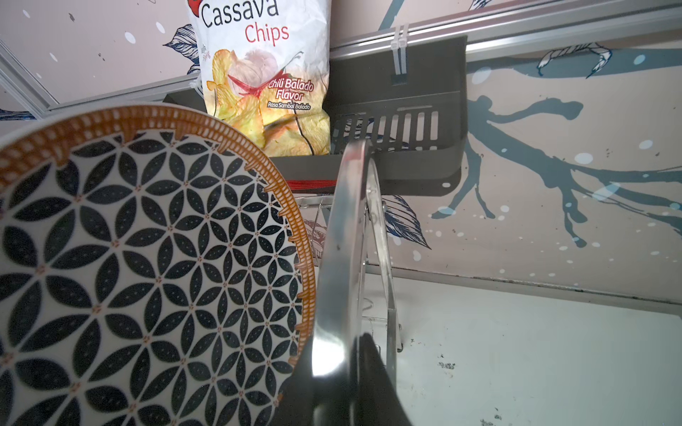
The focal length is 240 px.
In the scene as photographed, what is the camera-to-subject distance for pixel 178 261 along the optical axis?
13.0cm

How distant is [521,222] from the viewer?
0.398 meters

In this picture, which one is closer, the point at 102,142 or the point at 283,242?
the point at 102,142

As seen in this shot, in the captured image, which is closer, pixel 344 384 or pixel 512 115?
pixel 344 384

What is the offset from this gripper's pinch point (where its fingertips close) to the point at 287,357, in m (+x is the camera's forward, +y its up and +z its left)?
(0.077, -0.049, 0.037)

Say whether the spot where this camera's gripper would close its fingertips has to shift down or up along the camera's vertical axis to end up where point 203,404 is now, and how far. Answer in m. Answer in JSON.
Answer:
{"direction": "down", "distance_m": 0.047}

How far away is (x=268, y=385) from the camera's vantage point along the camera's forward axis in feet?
0.515

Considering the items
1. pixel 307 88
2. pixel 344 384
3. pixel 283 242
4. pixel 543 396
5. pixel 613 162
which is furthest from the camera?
pixel 543 396

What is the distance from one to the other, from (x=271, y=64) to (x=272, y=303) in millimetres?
206

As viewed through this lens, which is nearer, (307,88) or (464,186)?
(307,88)

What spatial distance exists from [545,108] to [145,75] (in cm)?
61.2

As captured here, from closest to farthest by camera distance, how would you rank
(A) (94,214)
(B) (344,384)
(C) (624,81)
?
(B) (344,384)
(A) (94,214)
(C) (624,81)

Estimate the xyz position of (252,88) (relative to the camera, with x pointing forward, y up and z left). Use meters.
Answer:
(0.249, 0.118, 0.092)

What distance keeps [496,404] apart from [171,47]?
0.711 meters

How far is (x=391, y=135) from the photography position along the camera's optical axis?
26.7 cm

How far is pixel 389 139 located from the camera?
0.266 meters

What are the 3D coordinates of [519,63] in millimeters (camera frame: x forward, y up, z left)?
(266, 153, -200)

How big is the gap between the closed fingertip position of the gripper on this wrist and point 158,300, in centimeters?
9.2

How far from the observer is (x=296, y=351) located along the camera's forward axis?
177mm

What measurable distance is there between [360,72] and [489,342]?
1.460 feet

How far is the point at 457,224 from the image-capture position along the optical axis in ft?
1.457

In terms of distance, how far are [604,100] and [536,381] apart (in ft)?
1.204

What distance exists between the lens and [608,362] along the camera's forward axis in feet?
1.160

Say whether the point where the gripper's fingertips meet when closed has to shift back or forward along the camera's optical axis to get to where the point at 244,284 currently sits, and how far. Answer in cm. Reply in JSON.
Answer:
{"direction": "forward", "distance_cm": 6.7}

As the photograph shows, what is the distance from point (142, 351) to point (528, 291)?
56.8 centimetres

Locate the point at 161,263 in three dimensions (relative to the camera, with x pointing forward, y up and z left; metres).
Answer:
(0.122, -0.026, 0.091)

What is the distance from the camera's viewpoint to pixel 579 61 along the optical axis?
9.83 inches
